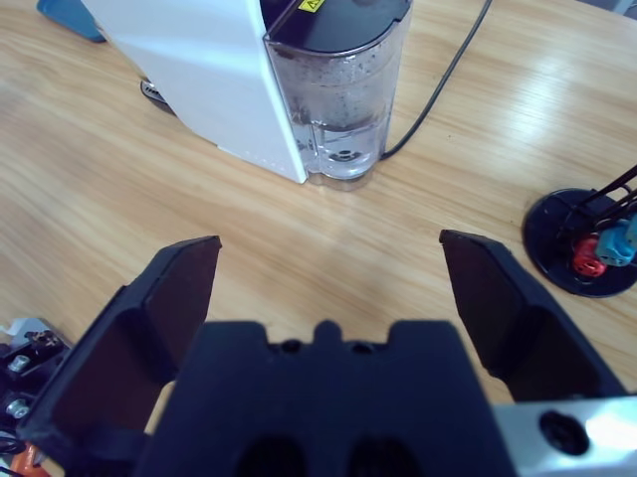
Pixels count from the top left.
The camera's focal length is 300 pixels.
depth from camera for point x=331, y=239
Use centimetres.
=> About 31.5 centimetres
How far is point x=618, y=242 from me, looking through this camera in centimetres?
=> About 21.3 centimetres
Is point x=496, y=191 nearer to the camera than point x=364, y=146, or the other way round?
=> Point x=364, y=146
